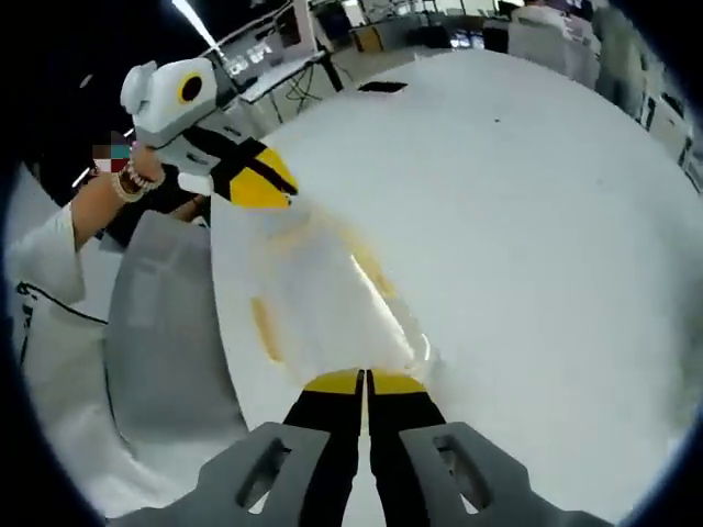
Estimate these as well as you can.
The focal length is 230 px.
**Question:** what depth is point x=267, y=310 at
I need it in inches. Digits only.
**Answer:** 11.3

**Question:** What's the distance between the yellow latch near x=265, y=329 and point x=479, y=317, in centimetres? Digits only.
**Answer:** 25.0

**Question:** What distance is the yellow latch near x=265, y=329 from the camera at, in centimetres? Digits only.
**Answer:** 27.4

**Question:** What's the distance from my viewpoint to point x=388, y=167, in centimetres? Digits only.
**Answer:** 33.1

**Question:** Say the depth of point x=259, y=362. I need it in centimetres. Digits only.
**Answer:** 25.5

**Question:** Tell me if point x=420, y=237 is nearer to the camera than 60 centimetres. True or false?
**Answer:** True.

